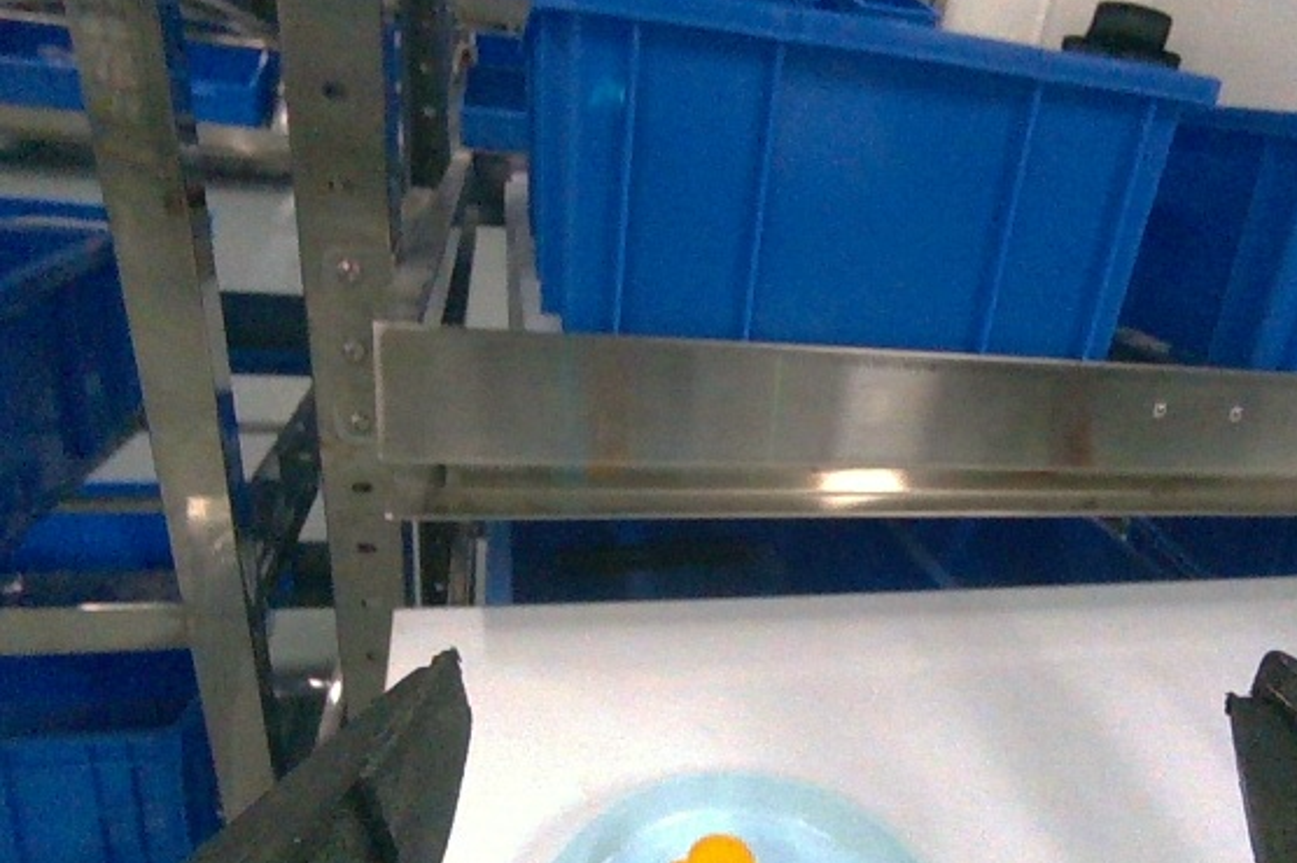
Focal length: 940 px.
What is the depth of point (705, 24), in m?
0.412
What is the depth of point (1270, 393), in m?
0.581
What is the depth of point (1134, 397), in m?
0.554
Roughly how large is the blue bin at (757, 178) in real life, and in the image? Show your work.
True size ≈ 32.8 cm
Edges: (532, 145), (1139, 234)
Size in pixels = √((1139 − 532)² + (234 − 145)²) = 613 px
